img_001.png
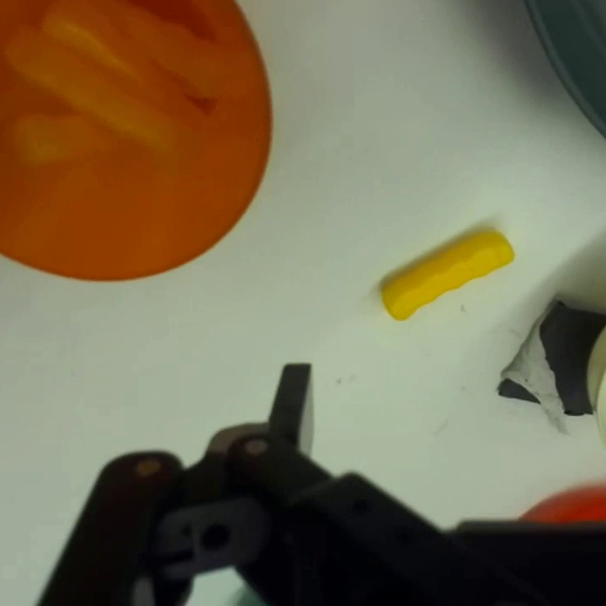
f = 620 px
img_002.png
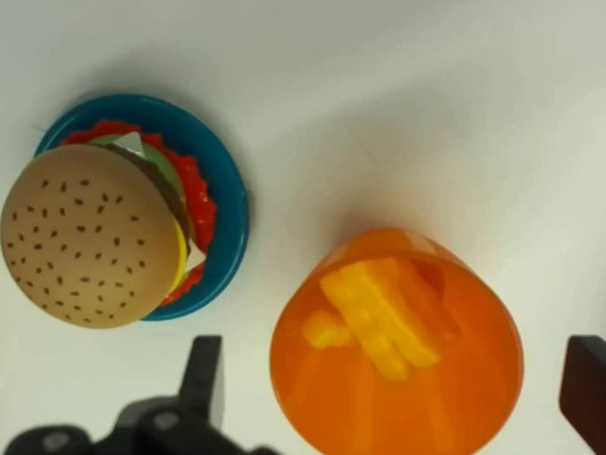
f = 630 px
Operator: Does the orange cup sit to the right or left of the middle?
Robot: Right.
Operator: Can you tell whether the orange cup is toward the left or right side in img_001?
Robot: Left.
